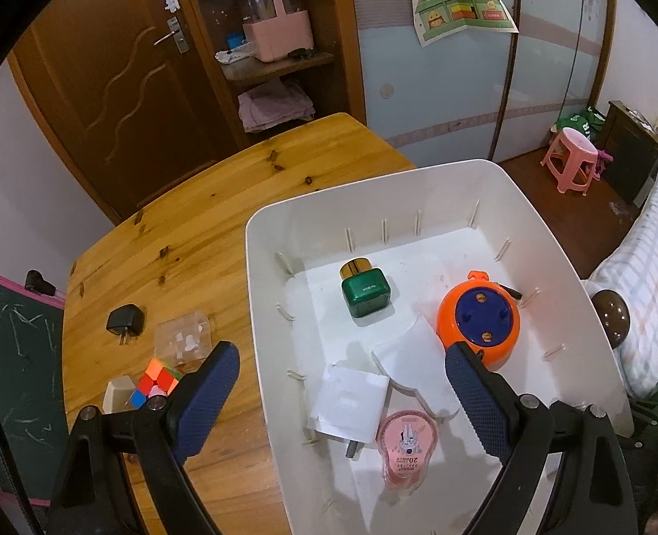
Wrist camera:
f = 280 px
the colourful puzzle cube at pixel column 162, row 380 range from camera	19.8 cm
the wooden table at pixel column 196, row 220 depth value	37.9 cm
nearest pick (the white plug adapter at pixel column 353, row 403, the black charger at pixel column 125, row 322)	the white plug adapter
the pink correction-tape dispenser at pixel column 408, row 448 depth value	17.4 cm
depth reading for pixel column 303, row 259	29.1 cm
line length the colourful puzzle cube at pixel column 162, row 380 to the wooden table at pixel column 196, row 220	25.5 cm
